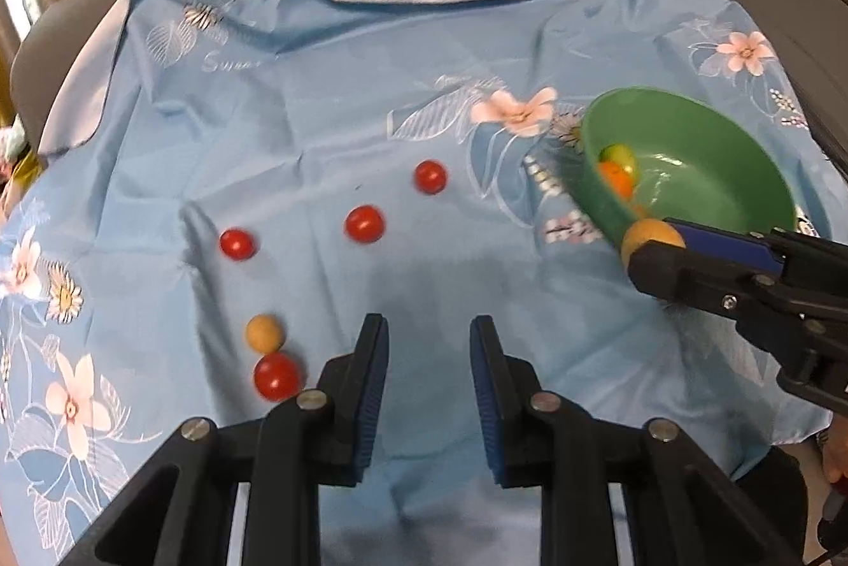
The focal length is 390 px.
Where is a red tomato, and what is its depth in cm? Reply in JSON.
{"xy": [363, 224], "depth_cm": 28.6}
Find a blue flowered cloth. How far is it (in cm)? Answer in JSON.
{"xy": [275, 112], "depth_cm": 37.0}
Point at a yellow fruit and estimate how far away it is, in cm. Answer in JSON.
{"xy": [647, 230], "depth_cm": 12.8}
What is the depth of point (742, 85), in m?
0.493
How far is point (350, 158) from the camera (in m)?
0.336
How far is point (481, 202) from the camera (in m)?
0.323
